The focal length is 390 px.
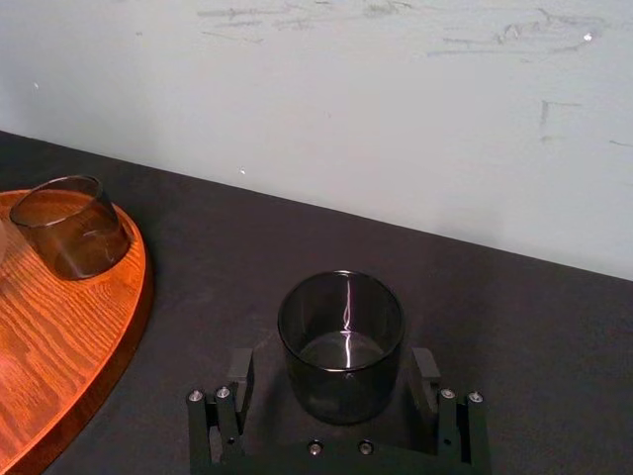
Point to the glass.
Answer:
(341,341)

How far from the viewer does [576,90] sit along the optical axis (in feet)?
0.805

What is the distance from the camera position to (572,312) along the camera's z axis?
0.889ft

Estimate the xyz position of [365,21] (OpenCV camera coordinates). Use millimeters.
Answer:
(33, -157, 272)

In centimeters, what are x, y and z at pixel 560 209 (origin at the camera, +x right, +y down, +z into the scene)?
(18.3, -2.6, 29.3)

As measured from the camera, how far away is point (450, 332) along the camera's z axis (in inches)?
10.36

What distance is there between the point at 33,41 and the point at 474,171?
48.7cm

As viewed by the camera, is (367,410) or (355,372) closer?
(355,372)

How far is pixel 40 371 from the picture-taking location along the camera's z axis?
10.06 inches

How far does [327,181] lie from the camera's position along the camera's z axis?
370mm

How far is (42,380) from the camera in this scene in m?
0.250

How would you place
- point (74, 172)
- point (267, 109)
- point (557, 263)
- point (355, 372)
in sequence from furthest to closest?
point (74, 172)
point (267, 109)
point (557, 263)
point (355, 372)

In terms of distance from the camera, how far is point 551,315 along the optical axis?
0.886 ft

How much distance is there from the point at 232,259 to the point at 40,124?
0.401 meters

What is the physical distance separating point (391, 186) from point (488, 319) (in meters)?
0.138

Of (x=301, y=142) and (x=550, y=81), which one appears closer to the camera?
(x=550, y=81)

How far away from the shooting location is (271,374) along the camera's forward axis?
24.6cm

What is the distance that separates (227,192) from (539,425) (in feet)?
1.092
